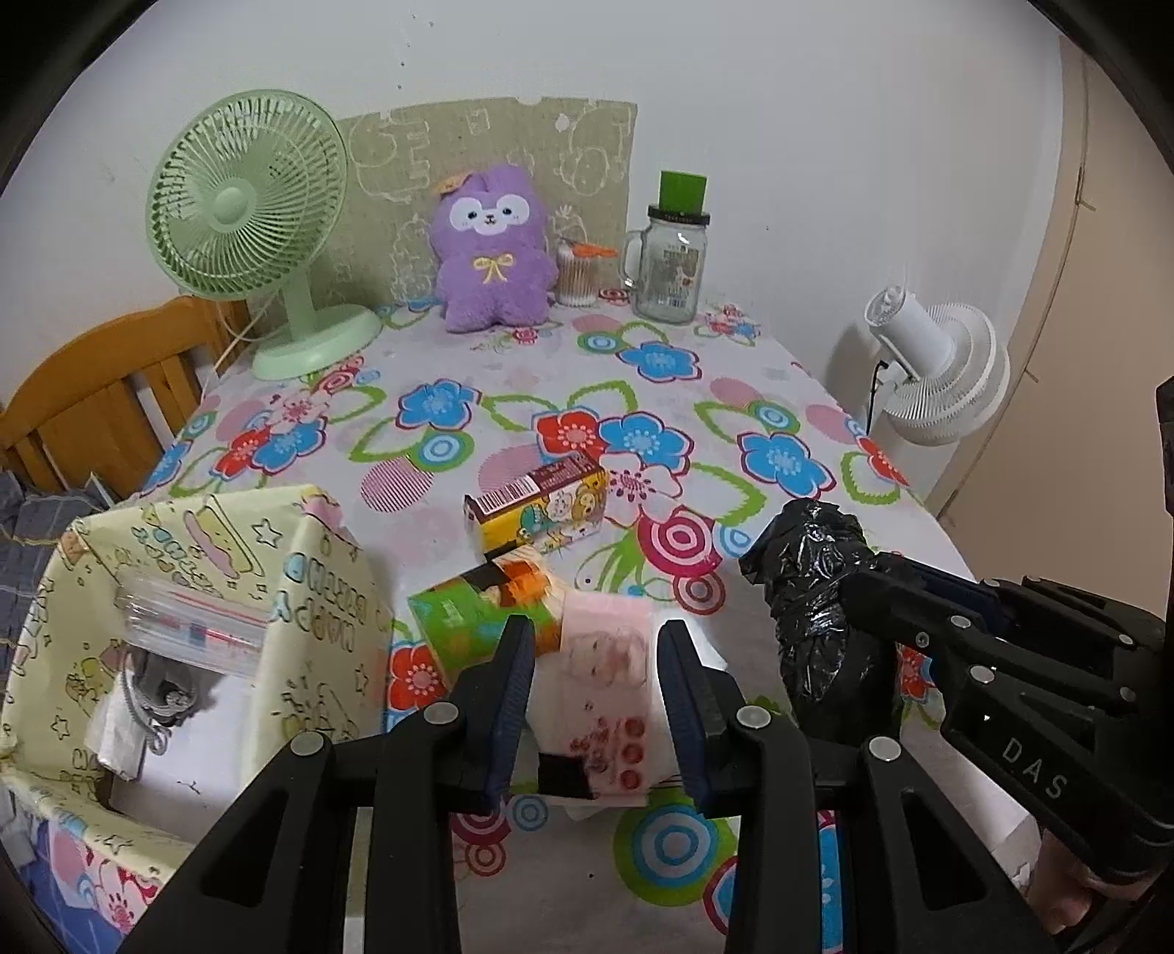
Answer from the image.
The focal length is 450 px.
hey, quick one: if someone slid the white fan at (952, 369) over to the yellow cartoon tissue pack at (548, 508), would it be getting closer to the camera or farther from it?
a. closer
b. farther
a. closer
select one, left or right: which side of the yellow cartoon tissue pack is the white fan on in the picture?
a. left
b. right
b. right
